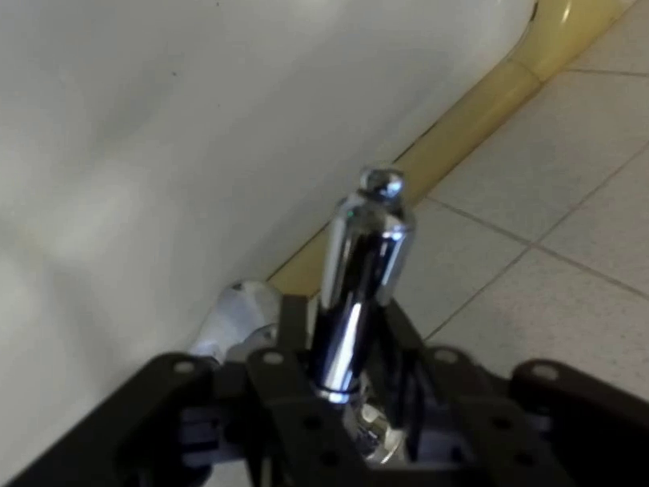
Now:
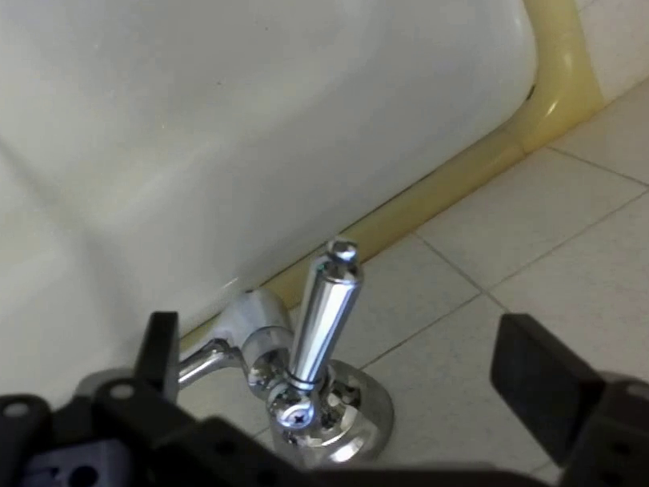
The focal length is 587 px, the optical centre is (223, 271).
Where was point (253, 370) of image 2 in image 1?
hidden
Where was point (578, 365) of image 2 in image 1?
on the gripper
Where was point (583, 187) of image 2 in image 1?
[626, 100]
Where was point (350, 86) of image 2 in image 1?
[321, 53]
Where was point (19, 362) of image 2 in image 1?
[1, 425]
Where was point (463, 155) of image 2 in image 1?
[468, 98]
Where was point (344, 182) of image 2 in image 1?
[333, 155]
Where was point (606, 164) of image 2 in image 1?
[647, 70]
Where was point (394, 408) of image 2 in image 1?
hidden
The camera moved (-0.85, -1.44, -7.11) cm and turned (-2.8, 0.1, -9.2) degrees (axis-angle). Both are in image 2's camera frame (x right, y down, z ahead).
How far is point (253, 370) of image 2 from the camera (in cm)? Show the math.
Same point in image 1: hidden, so can't triangulate
Depth ≈ 25.3 cm
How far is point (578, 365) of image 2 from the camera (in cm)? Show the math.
Same point in image 1: it moves with the camera, so can't triangulate
Depth ≈ 12.7 cm
